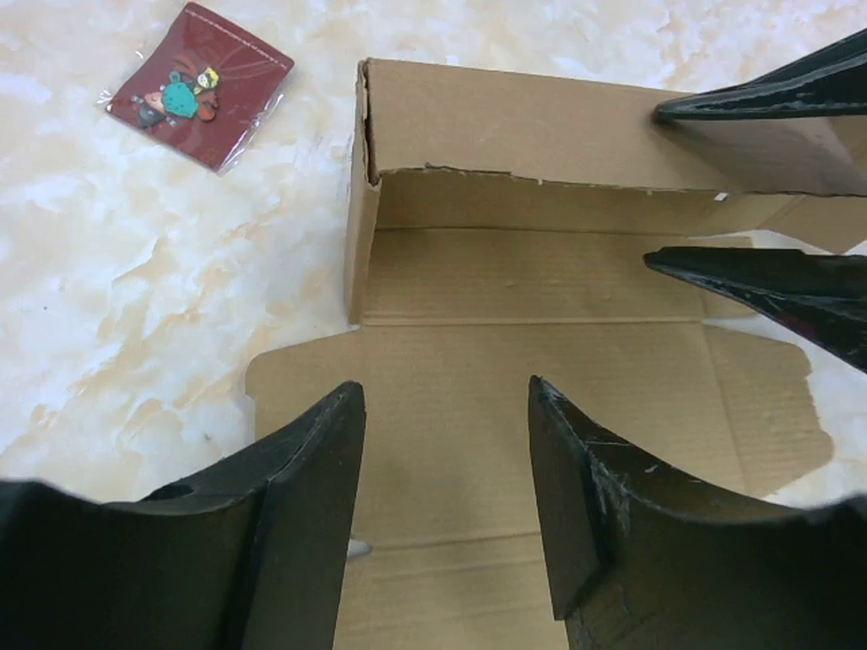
* **measured fingertip distance to the dark-red card (inches):** 7.7
* **required lateral move for the cardboard at column 512, row 195:** right
* **fingertip plane to the cardboard at column 512, row 195 (inches):** 4.6
